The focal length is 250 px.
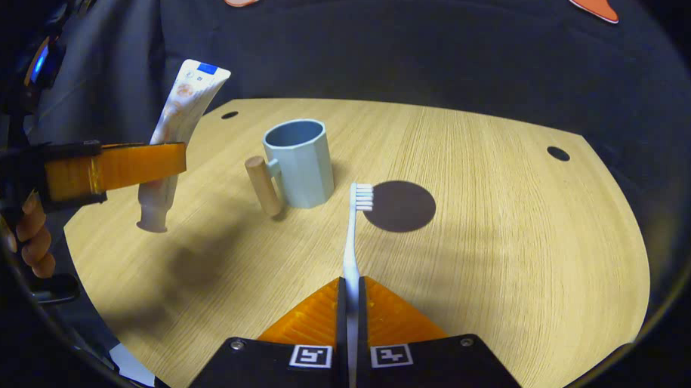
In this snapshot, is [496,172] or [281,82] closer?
[496,172]

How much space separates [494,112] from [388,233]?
41.7 cm

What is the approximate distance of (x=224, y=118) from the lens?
1.981ft

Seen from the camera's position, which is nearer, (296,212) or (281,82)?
(296,212)

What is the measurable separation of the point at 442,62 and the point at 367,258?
17.90 inches

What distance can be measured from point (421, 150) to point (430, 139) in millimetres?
44

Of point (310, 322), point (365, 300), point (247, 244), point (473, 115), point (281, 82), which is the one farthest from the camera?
point (281, 82)

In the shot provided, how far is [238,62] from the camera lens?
1.967 ft

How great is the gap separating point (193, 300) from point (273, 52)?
68.9 cm

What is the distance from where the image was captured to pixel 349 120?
0.486 m

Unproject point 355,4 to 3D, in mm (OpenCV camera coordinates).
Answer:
(18, -462, 364)

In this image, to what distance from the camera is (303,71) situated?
1.877 ft

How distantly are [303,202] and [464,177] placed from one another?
0.752ft

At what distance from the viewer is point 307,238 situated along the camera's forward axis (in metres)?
0.282

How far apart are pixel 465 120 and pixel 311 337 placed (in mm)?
507

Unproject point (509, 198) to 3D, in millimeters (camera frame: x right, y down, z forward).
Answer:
(225, 12, 277)

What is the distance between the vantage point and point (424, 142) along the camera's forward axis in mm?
393

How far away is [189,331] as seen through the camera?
18.8 cm

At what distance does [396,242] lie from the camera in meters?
0.260

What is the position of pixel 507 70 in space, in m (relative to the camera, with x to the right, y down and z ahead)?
(0.331, -0.277, 0.343)

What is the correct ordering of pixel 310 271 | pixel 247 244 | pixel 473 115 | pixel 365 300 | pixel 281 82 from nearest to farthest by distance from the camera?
pixel 365 300
pixel 310 271
pixel 247 244
pixel 473 115
pixel 281 82

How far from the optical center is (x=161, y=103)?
62.0cm

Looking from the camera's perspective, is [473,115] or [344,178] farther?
[473,115]
